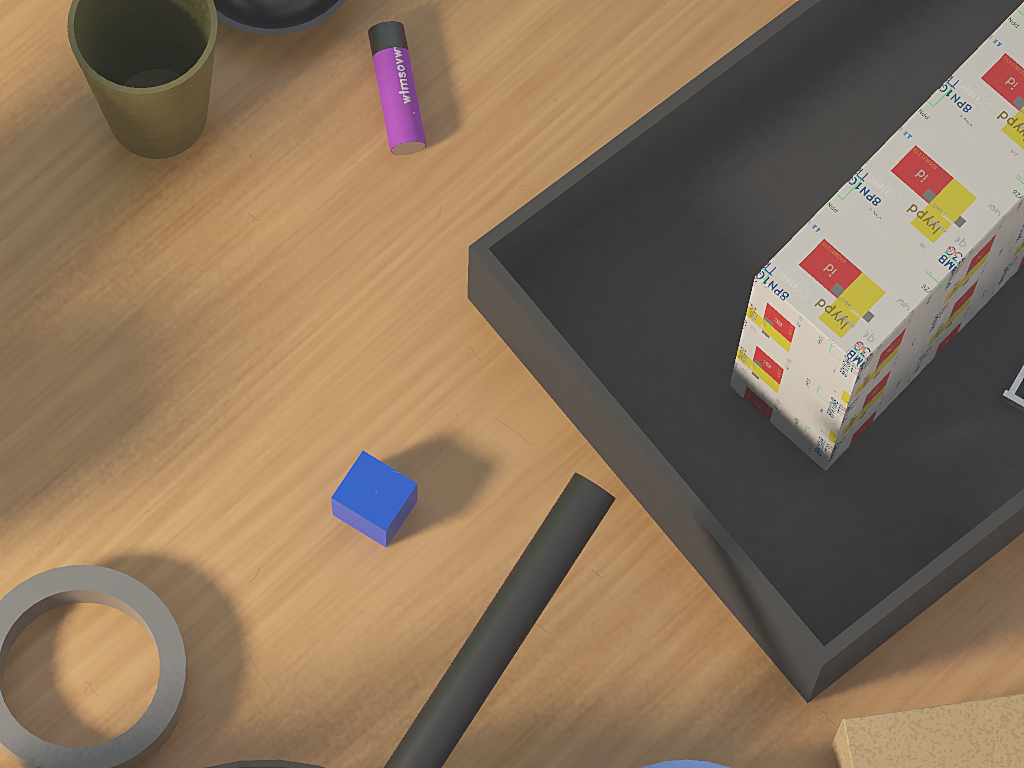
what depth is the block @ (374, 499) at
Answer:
Estimated at 1.91 m.
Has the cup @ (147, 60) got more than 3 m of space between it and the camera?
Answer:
No.
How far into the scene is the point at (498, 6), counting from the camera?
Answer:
Maybe 2.02 m.
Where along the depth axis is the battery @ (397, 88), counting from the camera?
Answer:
Roughly 1.99 m.
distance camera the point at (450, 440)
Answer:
That's 1.95 m.
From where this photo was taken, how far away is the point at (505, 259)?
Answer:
About 1.94 m from the camera.
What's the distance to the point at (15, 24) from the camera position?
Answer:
2.02 m, roughly.
